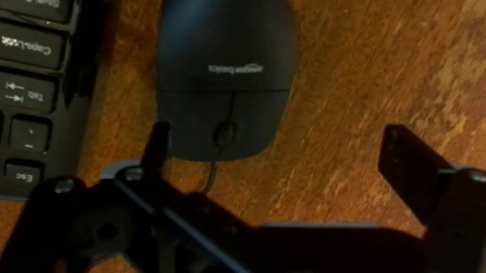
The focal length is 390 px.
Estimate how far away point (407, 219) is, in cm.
25.8
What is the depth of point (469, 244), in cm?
8.2
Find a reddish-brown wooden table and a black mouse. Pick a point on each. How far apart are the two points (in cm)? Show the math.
Reddish-brown wooden table: pixel (390, 25), depth ≈ 19.4 cm
Black mouse: pixel (227, 25), depth ≈ 14.9 cm
Gap across the image ≈ 8.4 cm
Depth gap = 19.4 − 14.9 = 4.5 cm
Total distance = √(gap across the image² + depth gap²) = √(8.4² + 4.5²) = 9.5 cm
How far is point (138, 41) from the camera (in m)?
0.176
